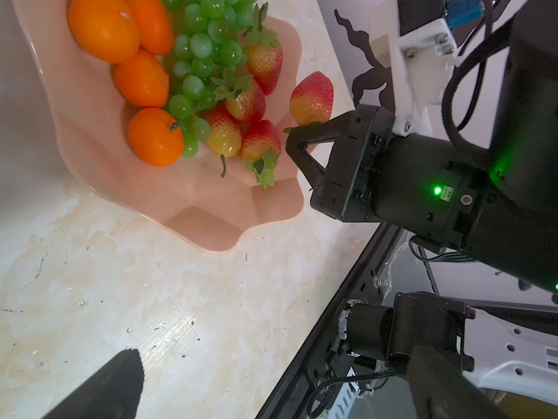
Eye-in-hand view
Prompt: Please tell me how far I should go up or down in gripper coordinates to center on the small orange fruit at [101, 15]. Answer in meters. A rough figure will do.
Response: The gripper should go 0.11 meters up.

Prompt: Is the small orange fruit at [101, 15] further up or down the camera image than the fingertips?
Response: In the camera image, the small orange fruit at [101, 15] appears further up.

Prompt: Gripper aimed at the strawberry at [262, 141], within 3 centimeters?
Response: Yes

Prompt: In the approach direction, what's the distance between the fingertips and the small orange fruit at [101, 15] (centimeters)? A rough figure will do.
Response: About 15 centimeters.

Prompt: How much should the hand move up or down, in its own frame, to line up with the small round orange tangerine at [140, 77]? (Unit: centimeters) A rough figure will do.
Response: It's 7 centimeters up.

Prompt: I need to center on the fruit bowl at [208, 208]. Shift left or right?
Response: Left, no doubt.

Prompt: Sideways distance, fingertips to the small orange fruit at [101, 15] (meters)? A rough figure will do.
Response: Maybe 0.11 meters left.

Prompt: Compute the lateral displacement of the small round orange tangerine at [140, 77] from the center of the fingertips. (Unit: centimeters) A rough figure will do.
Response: 10 centimeters left or so.

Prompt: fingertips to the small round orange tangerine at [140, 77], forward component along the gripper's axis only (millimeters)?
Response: 169 millimeters forward.

